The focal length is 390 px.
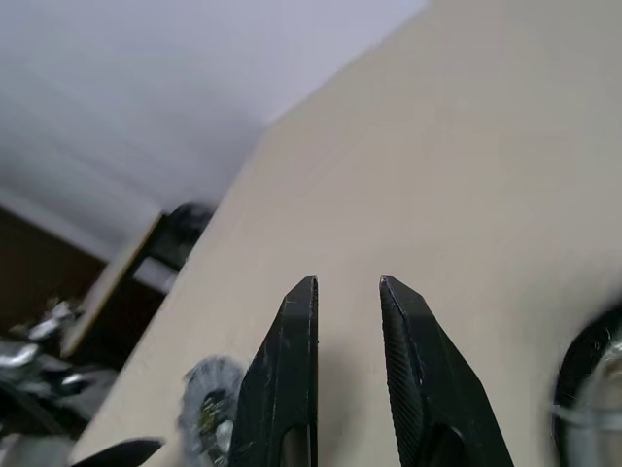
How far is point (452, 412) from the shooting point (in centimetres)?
6.2

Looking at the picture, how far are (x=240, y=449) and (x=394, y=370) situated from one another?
1.37 inches

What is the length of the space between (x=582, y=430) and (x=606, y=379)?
2.0 cm

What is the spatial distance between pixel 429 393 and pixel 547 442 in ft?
0.382

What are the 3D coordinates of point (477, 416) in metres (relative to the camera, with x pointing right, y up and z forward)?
(0.028, -0.030, 0.062)

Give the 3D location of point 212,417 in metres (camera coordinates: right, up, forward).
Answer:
(-0.056, -0.110, 0.226)

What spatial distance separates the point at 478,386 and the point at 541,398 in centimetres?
11.3

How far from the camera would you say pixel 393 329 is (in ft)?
0.274

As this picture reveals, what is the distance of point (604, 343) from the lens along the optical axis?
14.3 cm

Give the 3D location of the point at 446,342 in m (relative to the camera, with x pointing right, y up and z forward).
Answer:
(0.027, -0.022, 0.075)

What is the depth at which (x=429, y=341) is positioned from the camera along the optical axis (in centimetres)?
7.3

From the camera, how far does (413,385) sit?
6.7 cm

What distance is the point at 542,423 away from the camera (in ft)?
0.481

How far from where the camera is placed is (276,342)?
74 millimetres

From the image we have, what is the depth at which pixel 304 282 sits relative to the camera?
9.8 cm

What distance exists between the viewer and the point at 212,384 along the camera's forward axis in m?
0.229
